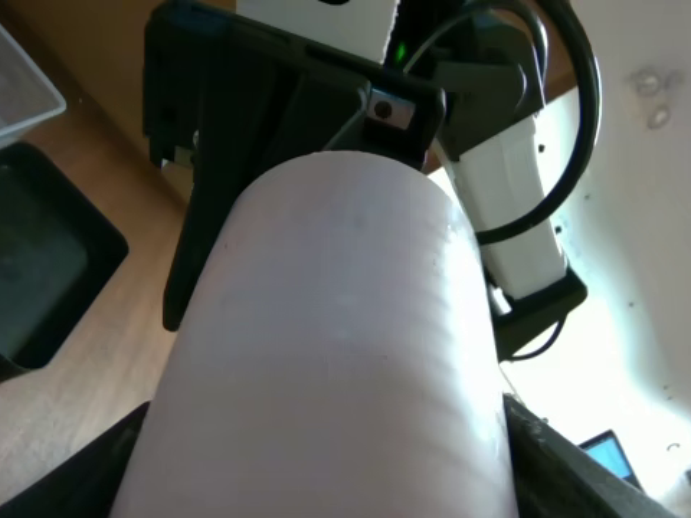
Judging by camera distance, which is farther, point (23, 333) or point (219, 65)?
point (23, 333)

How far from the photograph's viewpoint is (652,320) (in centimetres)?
282.3

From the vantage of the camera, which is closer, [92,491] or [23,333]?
[92,491]

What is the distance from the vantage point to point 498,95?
0.235 meters

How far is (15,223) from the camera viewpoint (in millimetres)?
527

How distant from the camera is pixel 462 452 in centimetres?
6.8

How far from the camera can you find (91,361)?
523mm

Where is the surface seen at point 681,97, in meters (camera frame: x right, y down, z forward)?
(1.614, -0.779, 2.277)

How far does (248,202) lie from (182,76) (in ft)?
0.243

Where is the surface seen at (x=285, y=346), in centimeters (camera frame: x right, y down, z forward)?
(-0.9, 1.4, 7.2)

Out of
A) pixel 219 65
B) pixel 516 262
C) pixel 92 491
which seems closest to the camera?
pixel 92 491

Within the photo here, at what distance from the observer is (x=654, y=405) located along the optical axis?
3096 millimetres

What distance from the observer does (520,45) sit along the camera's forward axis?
23.4 cm

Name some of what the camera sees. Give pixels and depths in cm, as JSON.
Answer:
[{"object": "cup", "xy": [344, 331], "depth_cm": 7.4}, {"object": "shallow black tray", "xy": [0, 259], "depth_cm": 48.5}]

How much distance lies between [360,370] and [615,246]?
2963 millimetres

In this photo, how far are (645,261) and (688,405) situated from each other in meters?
1.168

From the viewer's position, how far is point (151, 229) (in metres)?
0.771

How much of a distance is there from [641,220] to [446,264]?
9.612 ft
